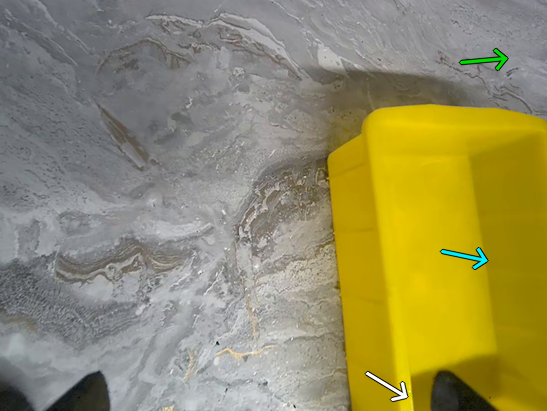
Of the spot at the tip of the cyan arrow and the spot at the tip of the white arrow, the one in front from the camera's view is the spot at the tip of the white arrow.
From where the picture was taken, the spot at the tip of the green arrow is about 15in away.
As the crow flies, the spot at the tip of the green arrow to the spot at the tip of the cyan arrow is 9in.
